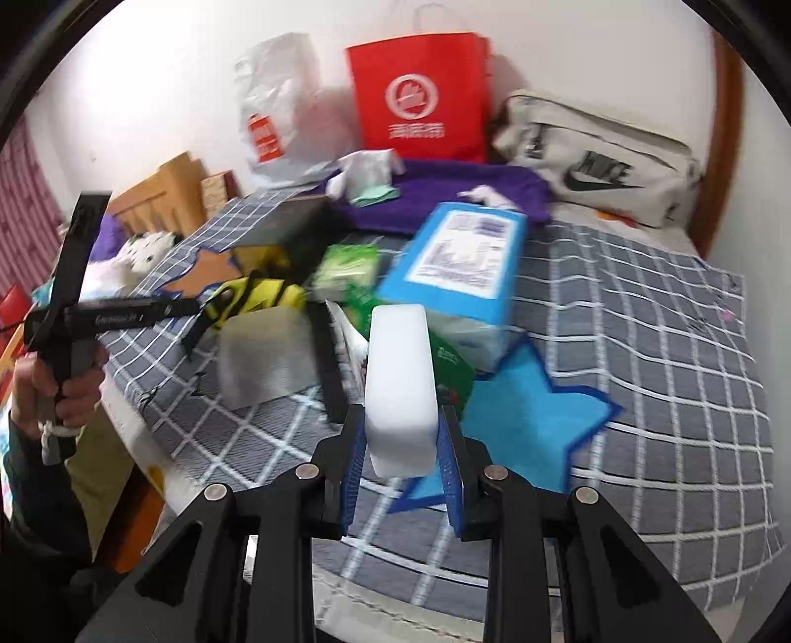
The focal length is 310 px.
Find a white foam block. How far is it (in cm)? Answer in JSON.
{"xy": [402, 416], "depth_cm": 10.9}
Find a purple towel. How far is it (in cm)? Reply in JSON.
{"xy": [426, 184], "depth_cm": 46.0}
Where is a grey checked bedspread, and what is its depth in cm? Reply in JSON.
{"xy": [643, 324], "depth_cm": 22.6}
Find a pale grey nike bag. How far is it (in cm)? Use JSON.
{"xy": [599, 161], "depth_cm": 33.4}
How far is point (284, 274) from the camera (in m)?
0.302
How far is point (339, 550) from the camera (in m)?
0.147
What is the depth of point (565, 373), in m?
0.209
